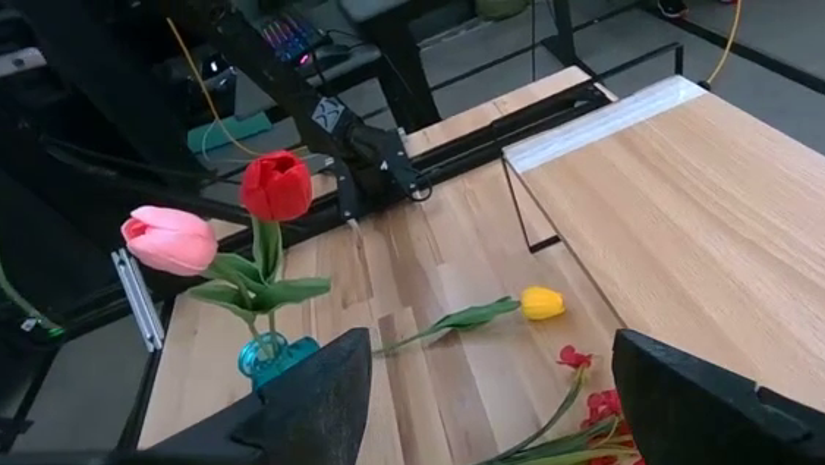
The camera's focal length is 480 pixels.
An arrow drawn on the photo from the yellow tulip at pixel 541,301 to the red tulip at pixel 277,178 points which way horizontally, right or left? Answer: left
After exchanging the positions of the red tulip at pixel 277,178 and the yellow tulip at pixel 541,301, would the camera see the yellow tulip at pixel 541,301 as the nearer of the two? Answer: yes
Ranked by vertical place in the image, with rank 1 nearest the top edge, which of the blue vase at pixel 261,367 or the red tulip at pixel 277,178 has the lower-numbered rank? Answer: the red tulip
If the yellow tulip at pixel 541,301 were moved to the other side of the red tulip at pixel 277,178, which way would it travel in the picture, right or left? Answer: left
Starting at the middle of the photo, does the path to the blue vase at pixel 261,367 head away from or towards the left border? Answer: towards
To get the blue vase at pixel 261,367 sharp after focusing on the red tulip at pixel 277,178, would the focus have to move closer in? Answer: no
